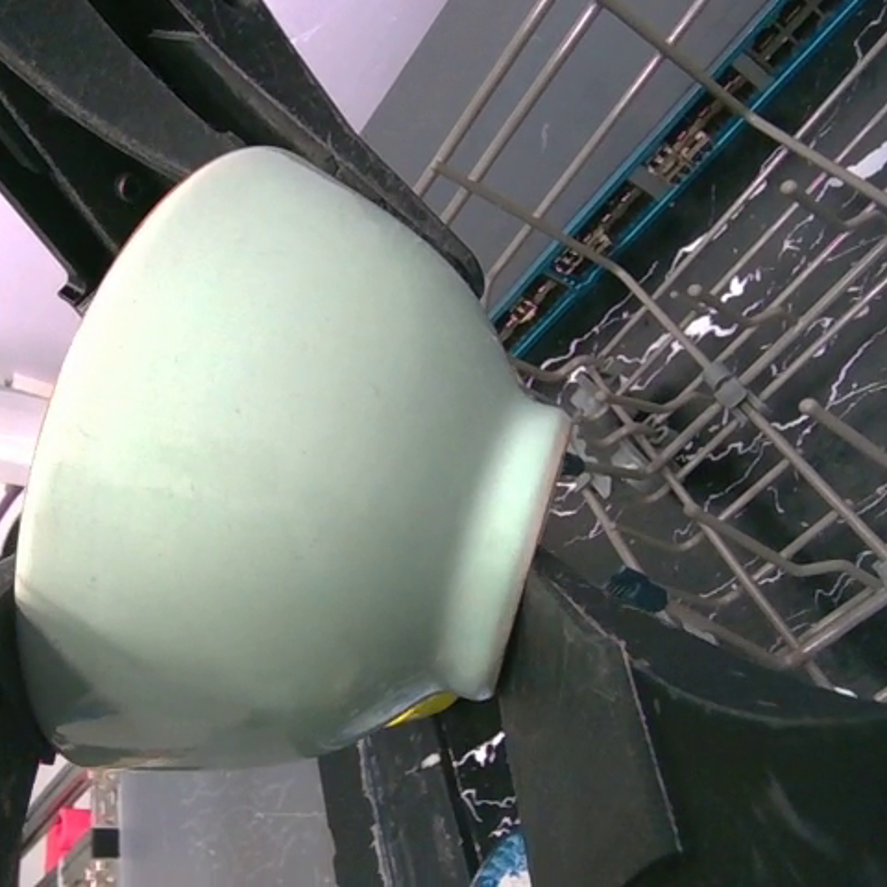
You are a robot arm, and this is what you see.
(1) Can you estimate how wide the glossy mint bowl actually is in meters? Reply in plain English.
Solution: Looks like 0.070 metres.
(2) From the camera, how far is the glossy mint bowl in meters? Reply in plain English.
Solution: The camera is 0.106 metres from the glossy mint bowl.
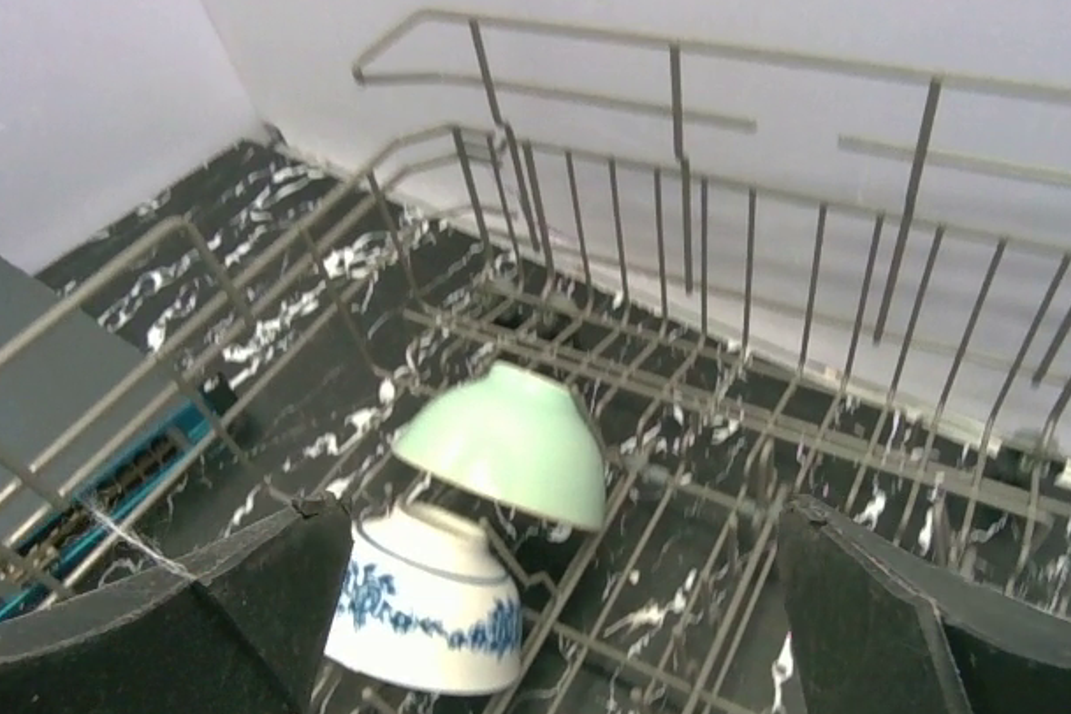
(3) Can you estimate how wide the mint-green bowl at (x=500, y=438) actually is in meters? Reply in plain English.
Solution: Looks like 0.097 metres.
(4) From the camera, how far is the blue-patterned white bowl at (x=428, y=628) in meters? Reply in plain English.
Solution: The camera is 0.315 metres from the blue-patterned white bowl at (x=428, y=628).
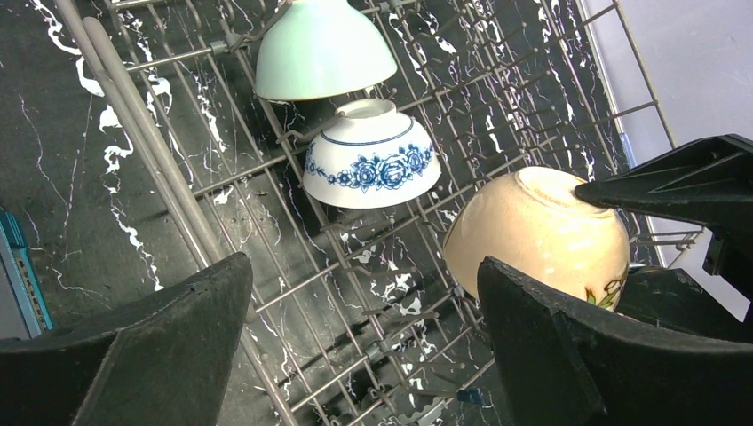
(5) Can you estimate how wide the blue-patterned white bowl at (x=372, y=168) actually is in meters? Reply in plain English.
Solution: Looks like 0.098 metres.
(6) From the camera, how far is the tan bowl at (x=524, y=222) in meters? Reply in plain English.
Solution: The camera is 0.213 metres from the tan bowl at (x=524, y=222).
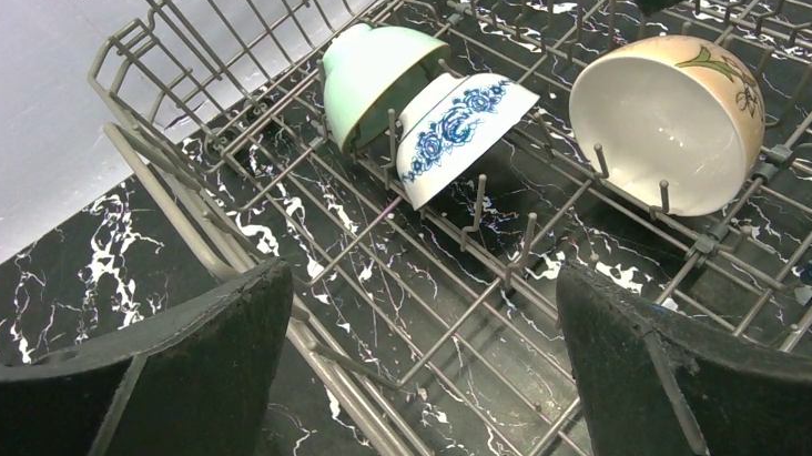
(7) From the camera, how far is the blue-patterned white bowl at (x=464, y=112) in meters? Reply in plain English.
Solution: The camera is 0.294 metres from the blue-patterned white bowl at (x=464, y=112).
